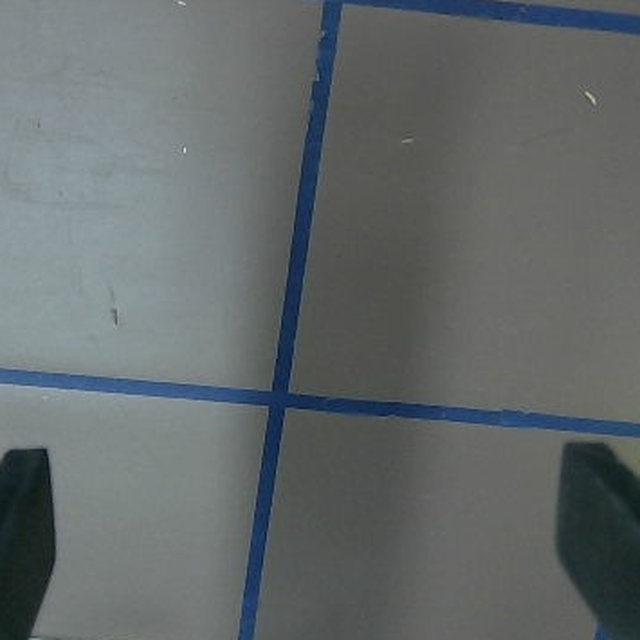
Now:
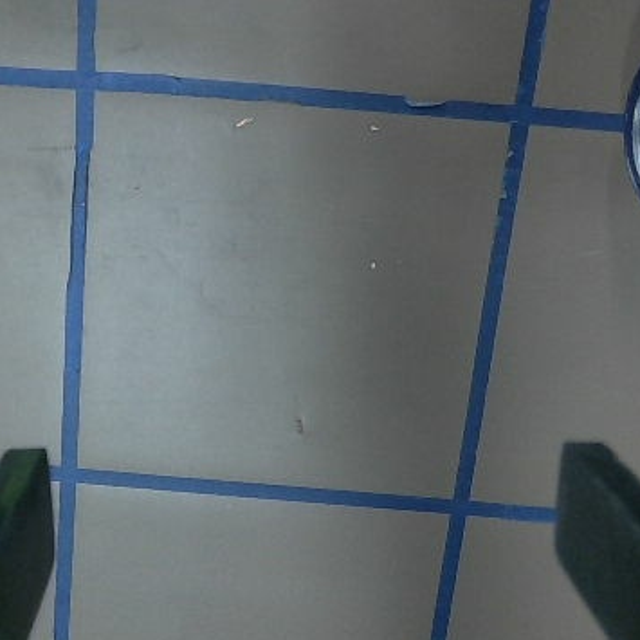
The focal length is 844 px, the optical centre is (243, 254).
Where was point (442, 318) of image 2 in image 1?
[257, 206]
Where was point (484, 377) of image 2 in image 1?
[300, 268]
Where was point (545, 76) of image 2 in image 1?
out of view
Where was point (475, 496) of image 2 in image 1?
[293, 388]
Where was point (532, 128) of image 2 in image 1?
[345, 7]
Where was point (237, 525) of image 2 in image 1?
[54, 417]
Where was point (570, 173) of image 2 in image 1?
[385, 57]
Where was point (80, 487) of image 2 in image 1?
out of view
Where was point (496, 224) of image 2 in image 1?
[310, 109]
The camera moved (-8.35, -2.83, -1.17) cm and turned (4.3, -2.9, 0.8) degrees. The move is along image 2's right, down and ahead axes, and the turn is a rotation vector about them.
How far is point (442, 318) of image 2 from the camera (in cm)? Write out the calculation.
Match in image 1: (257, 206)
Lens distortion: small
Without the rotation = (257, 206) rotated by (-4.3, 2.9, -0.8) degrees = (300, 269)
Disparity in x = 300 - 442 = -142 px
Pixels from centre = 300 - 243 = 57 px
Depth = (focal length × move right - pixels from centre × move ahead) / disparity = (844 × (-8.35) - 57 × (-1.17)) / (-142) = (-7047.4 - (-66.69)) / (-142) = -6980.71 / (-142) = 49.2 cm
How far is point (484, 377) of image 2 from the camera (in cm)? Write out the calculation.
Match in image 1: (300, 268)
Lens distortion: small
Without the rotation = (300, 268) rotated by (-4.3, 2.9, -0.8) degrees = (344, 331)
Disparity in x = 344 - 484 = -140 px
Pixels from centre = 344 - 243 = 101 px
Depth = (focal length × move right - pixels from centre × move ahead) / disparity = (844 × (-8.35) - 101 × (-1.17)) / (-140) = (-7047.4 - (-118.17)) / (-140) = -6929.23 / (-140) = 49.5 cm
